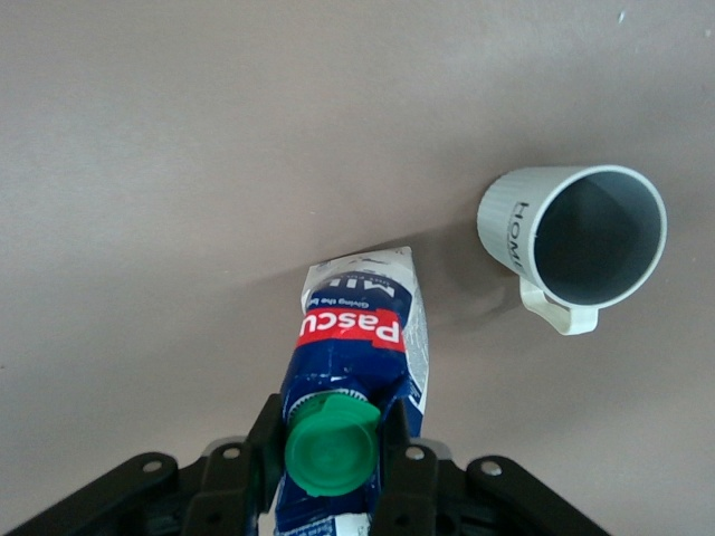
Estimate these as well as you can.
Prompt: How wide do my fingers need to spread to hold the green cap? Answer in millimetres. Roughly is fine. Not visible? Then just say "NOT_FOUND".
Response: about 28 mm

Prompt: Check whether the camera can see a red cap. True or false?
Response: false

